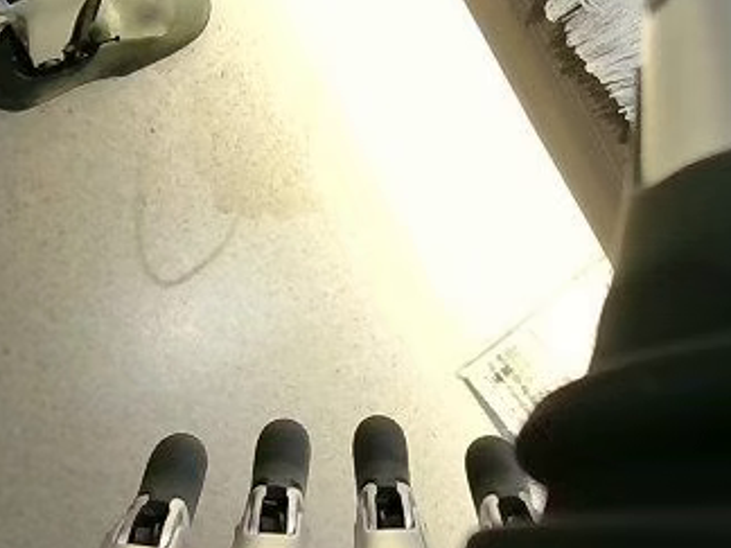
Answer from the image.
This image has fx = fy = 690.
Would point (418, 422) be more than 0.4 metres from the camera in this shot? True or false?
true
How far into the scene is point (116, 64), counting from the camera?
The camera is 0.550 metres from point (116, 64).
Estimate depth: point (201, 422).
Looks like 0.591 metres.
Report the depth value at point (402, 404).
The camera is 0.614 metres from point (402, 404).
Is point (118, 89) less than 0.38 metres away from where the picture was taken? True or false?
false
